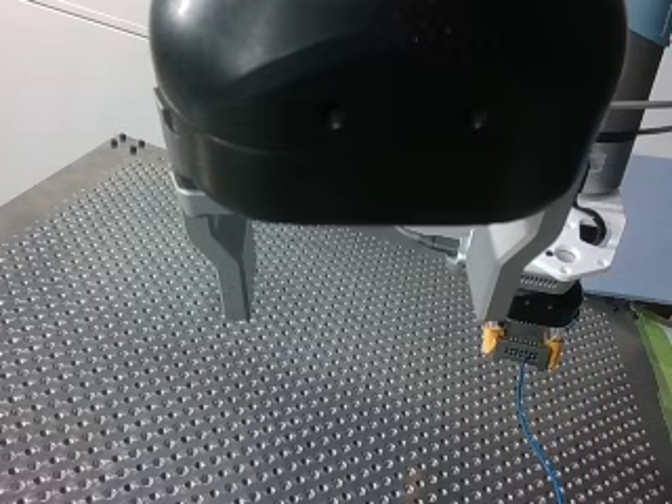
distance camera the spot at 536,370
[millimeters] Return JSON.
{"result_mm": 746}
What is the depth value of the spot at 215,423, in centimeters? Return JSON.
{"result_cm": 54.4}
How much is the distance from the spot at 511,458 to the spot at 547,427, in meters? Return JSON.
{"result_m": 0.076}
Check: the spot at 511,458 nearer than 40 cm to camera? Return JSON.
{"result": false}
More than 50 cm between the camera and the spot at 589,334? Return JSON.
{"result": true}
